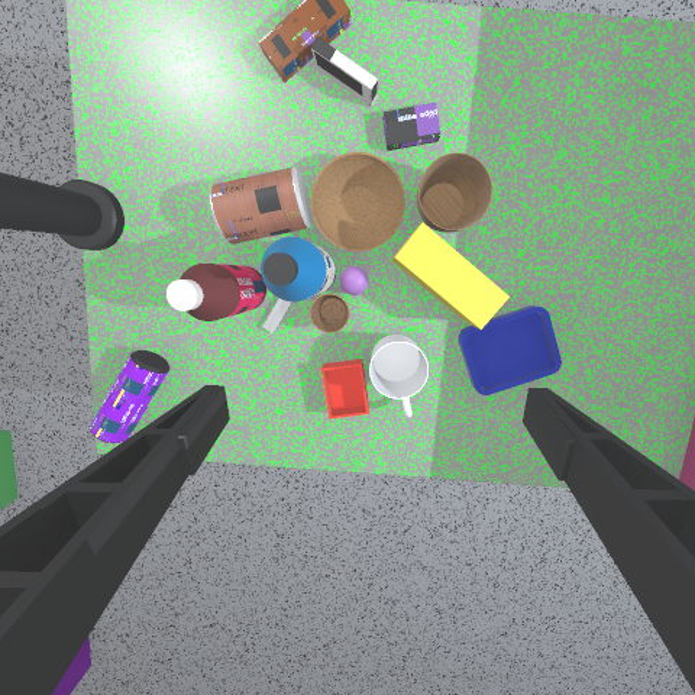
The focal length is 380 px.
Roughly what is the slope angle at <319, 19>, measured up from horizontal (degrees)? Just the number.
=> 0
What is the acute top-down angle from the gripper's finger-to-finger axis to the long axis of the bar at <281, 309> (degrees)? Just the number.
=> 58
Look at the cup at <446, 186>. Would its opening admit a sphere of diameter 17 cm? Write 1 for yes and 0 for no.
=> 0
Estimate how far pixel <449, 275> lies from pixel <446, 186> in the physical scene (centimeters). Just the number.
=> 15
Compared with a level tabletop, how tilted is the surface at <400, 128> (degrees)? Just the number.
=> 0
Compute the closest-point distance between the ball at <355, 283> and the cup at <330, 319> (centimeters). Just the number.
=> 1
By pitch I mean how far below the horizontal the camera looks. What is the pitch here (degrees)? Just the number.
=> 78
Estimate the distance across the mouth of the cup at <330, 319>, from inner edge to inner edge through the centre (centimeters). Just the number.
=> 5
